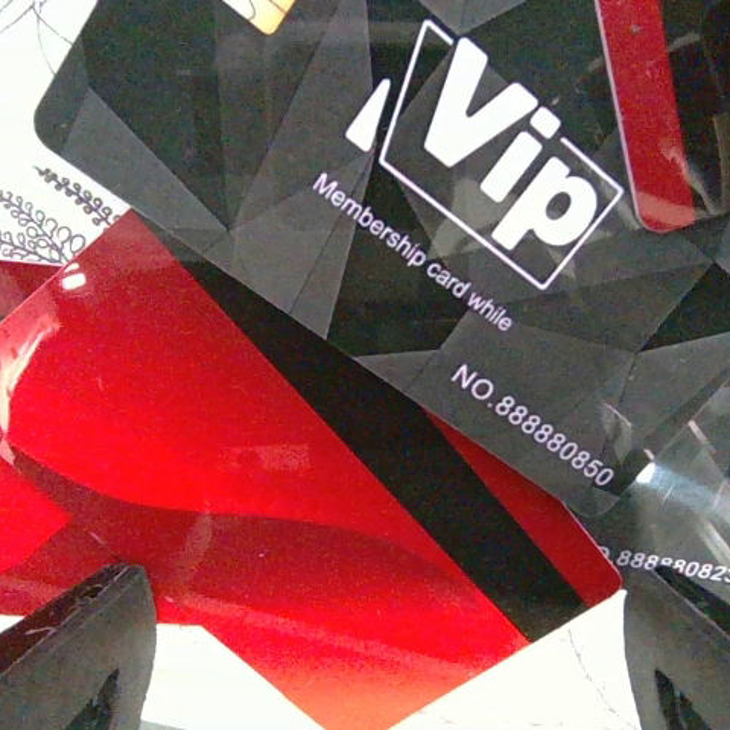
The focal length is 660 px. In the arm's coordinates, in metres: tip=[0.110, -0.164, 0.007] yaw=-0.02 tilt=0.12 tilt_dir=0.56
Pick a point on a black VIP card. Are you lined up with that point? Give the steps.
Black VIP card: pixel (364, 145)
Spot straight below the gripper: (389, 591)
Offset right in the image ≈ -0.002 m
Offset up in the image ≈ 0.063 m
Image right, in the arm's axes = (cos(yaw), sin(yaw)) = (cos(-0.02), sin(-0.02)) = (1.000, -0.020)
Image up, in the arm's axes = (-sin(yaw), cos(yaw)) = (0.020, 1.000)
Move = offset right × image right + offset up × image up = -0.002 × (1.000, -0.020) + 0.063 × (0.020, 1.000) = (-0.001, 0.063) m
New position = tip + move = (0.110, -0.164) + (-0.001, 0.063) = (0.109, -0.101) m
Length of the move = √((-0.001)² + 0.063²) = 0.063 m
Lined up (within 0.02 m)? 0.063 ≥ 0.02, so no
